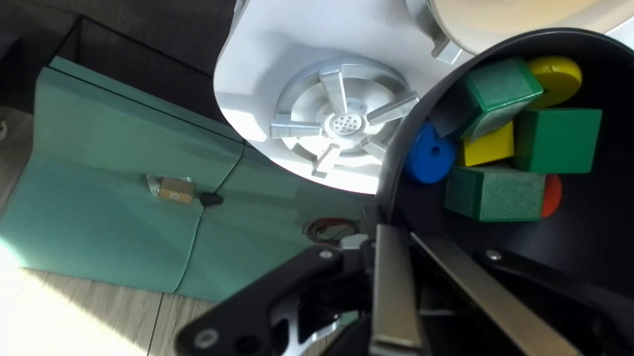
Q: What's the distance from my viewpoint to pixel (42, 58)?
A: ~1.61 m
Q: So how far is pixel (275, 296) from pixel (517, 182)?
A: ~0.16 m
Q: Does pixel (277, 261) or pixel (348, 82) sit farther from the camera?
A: pixel (277, 261)
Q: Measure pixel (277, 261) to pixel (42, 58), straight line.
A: ~1.44 m
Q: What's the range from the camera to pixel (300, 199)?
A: ~1.80 m
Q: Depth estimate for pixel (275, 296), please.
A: ~0.10 m
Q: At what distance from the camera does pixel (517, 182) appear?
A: ~0.19 m
